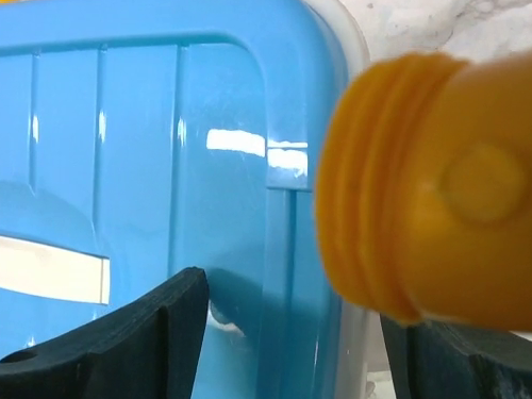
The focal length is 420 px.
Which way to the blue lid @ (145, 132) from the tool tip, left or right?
I'd say left.
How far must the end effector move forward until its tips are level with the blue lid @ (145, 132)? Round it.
It's 5 centimeters.
